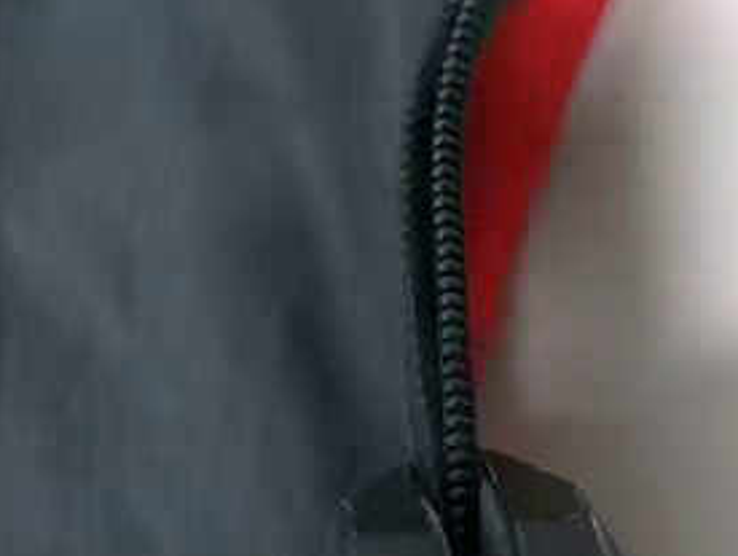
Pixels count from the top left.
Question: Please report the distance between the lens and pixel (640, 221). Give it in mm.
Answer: ~111 mm.

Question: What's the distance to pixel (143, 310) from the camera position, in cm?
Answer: ~12.9 cm.

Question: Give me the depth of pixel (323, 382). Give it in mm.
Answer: ~105 mm.

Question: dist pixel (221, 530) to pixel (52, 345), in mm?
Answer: ~44 mm.

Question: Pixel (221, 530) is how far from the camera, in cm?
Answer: ~11.0 cm.

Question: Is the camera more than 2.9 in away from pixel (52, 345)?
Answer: Yes.

